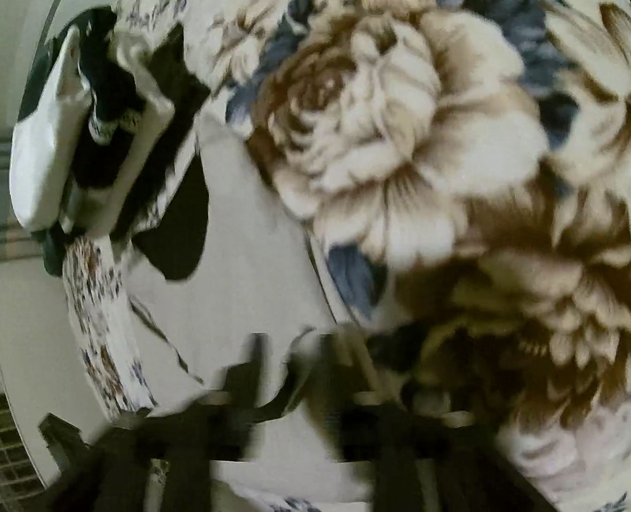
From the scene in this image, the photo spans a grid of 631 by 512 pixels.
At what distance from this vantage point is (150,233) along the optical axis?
0.341 meters

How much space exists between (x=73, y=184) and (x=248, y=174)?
0.227 m

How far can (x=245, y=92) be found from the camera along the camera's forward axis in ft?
0.721

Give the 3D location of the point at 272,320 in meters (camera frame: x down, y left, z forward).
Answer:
(0.051, 0.033, 0.223)

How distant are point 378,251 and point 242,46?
0.232m

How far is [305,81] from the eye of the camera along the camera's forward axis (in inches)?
7.27

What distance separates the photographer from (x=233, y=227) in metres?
0.241

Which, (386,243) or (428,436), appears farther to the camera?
(386,243)

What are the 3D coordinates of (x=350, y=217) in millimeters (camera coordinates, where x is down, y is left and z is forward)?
(-24, -22, 178)

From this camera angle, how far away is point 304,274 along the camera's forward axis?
0.201 m

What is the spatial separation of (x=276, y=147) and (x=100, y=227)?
0.316 m

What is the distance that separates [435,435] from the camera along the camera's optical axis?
6.3 centimetres

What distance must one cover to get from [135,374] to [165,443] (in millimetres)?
531

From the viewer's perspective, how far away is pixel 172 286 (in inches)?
12.46

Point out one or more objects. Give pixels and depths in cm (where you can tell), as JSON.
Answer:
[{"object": "white garment", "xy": [246, 241], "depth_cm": 23.4}, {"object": "white bag", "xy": [49, 148]}]

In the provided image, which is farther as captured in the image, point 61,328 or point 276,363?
point 61,328

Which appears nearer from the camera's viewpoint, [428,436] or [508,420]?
[428,436]

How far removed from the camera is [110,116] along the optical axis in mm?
198
